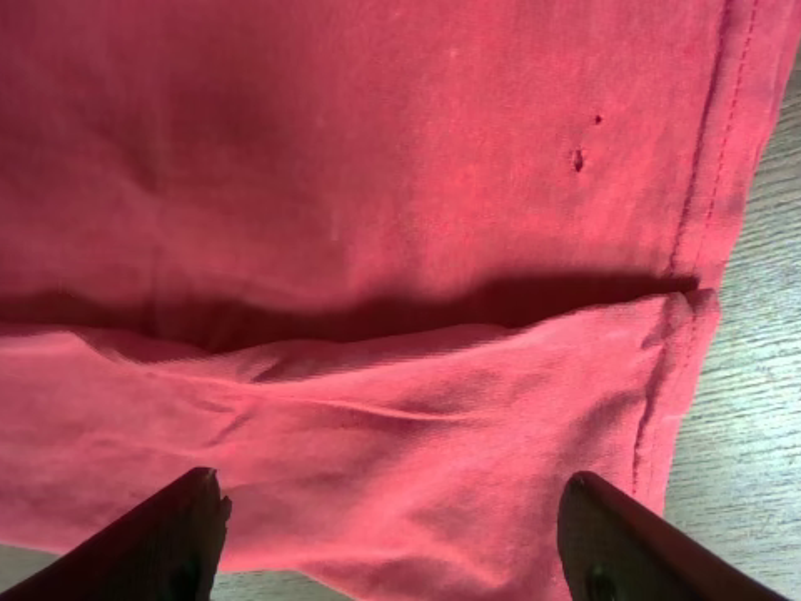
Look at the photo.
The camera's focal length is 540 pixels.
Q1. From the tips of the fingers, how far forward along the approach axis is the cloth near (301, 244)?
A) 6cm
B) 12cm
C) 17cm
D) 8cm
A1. D

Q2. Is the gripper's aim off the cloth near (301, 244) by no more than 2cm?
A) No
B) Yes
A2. A

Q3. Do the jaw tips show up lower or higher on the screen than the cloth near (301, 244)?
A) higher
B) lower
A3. B

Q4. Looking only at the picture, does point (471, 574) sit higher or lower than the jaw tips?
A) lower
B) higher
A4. A

